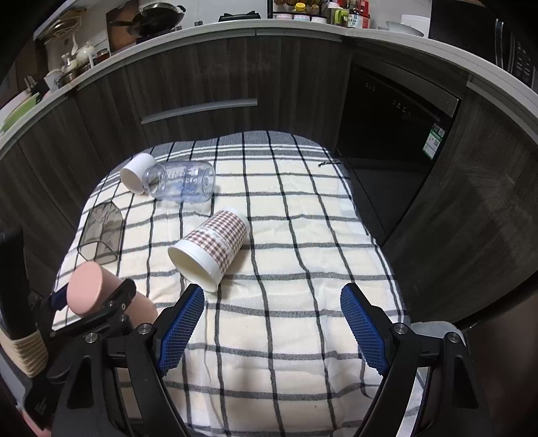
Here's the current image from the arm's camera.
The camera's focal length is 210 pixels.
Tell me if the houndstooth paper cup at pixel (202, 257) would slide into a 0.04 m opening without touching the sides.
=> No.
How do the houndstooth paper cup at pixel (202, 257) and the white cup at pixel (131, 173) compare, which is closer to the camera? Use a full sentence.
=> The nearer to the camera, of the houndstooth paper cup at pixel (202, 257) and the white cup at pixel (131, 173), is the houndstooth paper cup.
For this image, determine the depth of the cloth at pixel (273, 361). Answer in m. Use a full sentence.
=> The distance between the lens and the cloth at pixel (273, 361) is 0.193 m.
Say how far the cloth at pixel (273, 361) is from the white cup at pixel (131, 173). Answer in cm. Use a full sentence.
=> The white cup at pixel (131, 173) lies at a distance from the cloth at pixel (273, 361) of about 38.3 cm.
